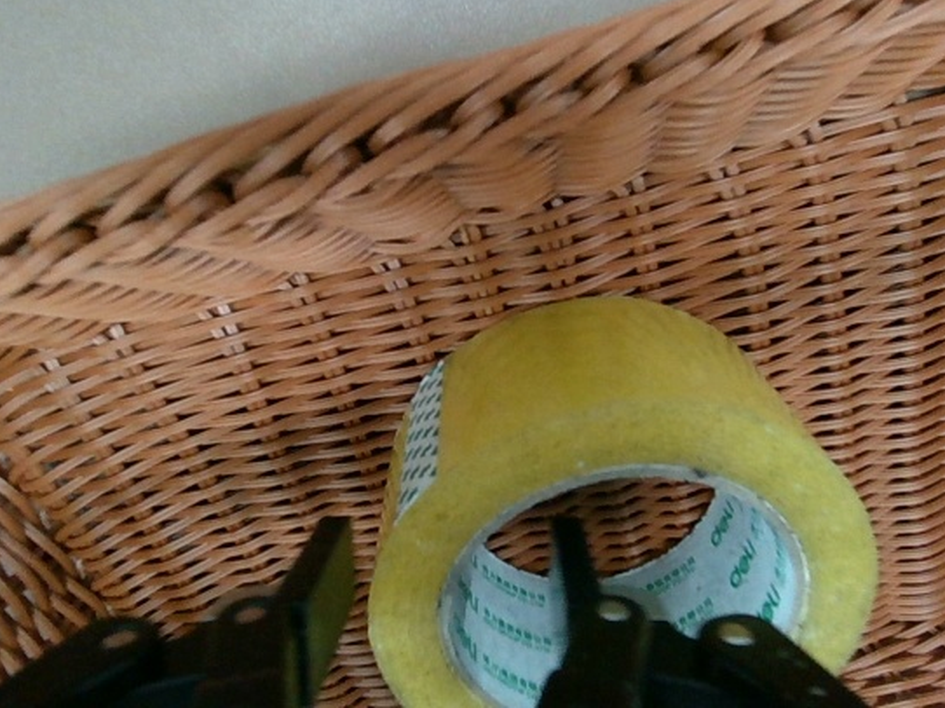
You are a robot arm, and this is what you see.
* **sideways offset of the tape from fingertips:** Right 26 mm.
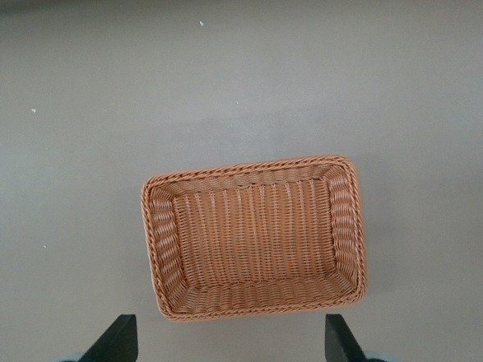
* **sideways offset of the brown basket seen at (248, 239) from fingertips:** Right 3 mm.
